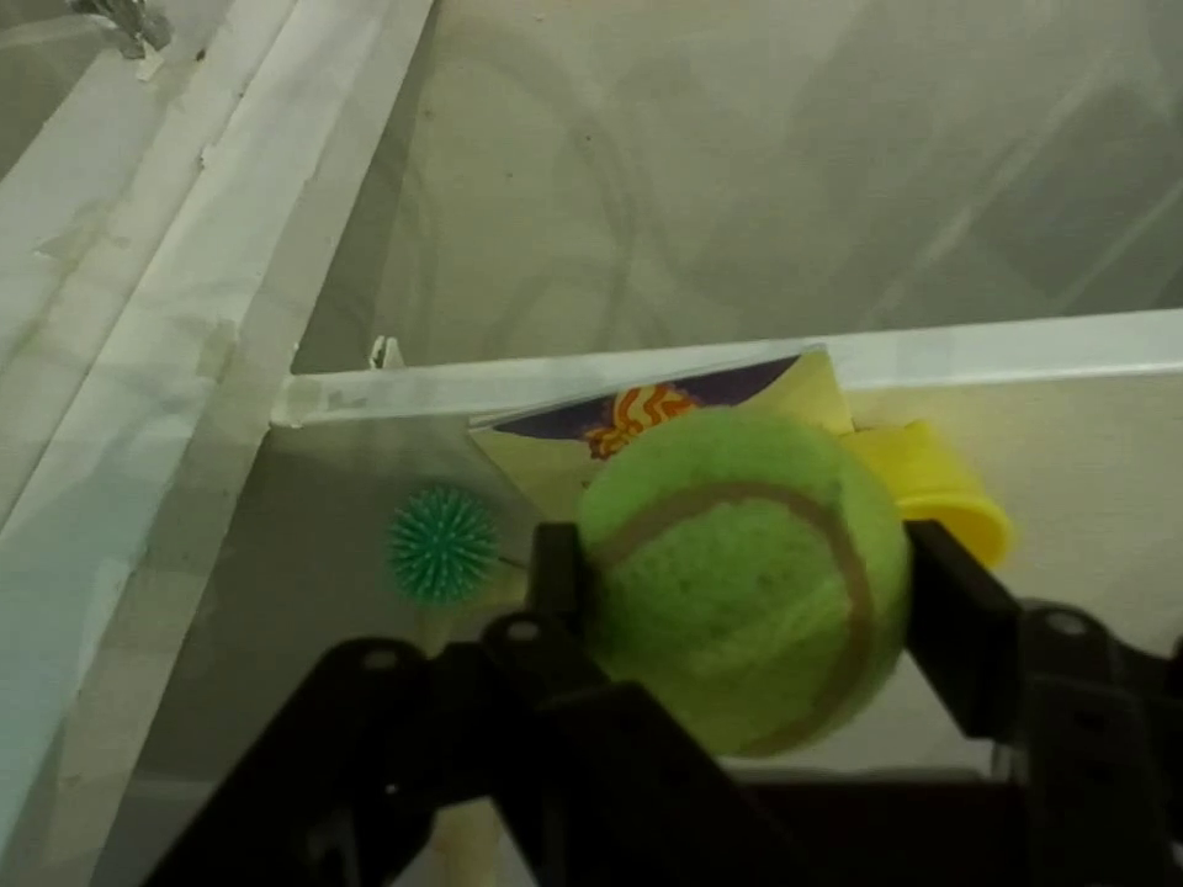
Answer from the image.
Tallying items from right to left across the image, does the yellow-green tennis ball at pixel (738, 519) get tallied before the yellow cup at pixel (935, 488)?
Answer:
no
In a photo editor, should I drag the yellow-green tennis ball at pixel (738, 519) right or left to bring it horizontally closer to the yellow cup at pixel (935, 488)?
Answer:
right
In a camera frame with z pointing forward, is the z-offset from the green spiky ball at pixel (443, 527) to the yellow-green tennis ball at pixel (738, 519) positive or negative?
Answer:
negative
